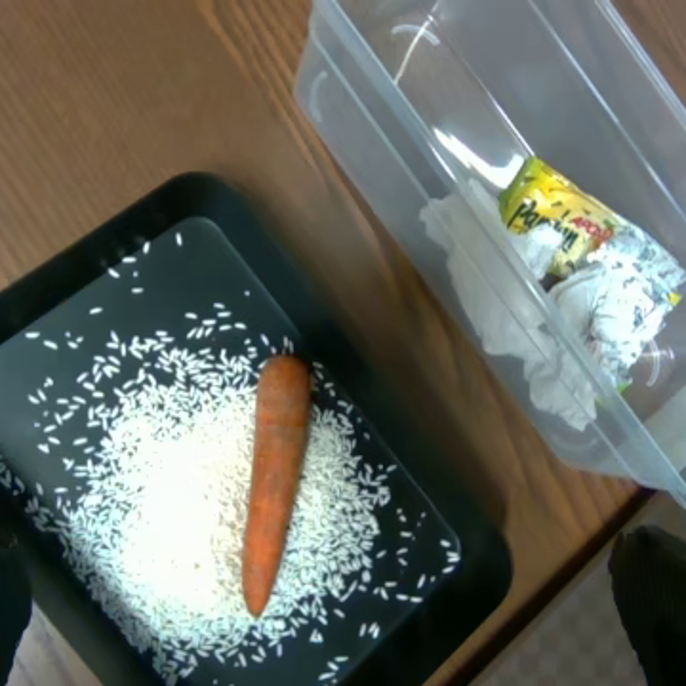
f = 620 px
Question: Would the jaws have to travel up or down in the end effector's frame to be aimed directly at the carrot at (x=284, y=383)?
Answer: down

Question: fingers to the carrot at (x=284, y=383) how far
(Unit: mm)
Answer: 218mm

